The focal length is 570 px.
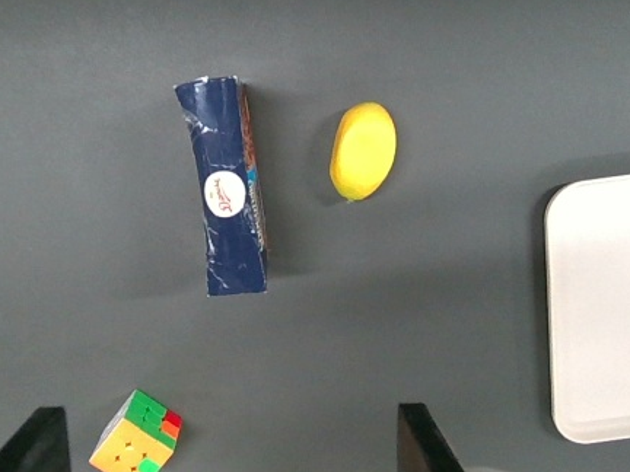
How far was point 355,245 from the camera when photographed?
0.514 metres

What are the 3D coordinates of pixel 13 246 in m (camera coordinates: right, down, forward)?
(-0.269, 0.010, 0.485)

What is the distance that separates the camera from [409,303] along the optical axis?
1.742ft

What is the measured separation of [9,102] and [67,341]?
220 mm

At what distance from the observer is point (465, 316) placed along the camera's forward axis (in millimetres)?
539

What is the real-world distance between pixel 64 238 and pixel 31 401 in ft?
0.543

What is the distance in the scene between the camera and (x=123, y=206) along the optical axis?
19.18 inches

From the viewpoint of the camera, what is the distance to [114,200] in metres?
0.485

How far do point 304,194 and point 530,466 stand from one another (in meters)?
0.354

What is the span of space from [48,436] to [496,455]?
0.530m

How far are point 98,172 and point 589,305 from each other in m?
0.466

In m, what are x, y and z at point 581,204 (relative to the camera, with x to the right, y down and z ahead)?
(0.238, -0.029, 0.527)

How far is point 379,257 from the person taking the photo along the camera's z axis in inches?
20.43

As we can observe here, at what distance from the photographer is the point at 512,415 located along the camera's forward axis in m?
0.566

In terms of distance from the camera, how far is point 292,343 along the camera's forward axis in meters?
0.531

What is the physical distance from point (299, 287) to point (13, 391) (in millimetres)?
288

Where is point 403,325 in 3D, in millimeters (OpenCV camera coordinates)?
(81, 83, 536)

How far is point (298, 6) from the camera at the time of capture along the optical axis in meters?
0.465
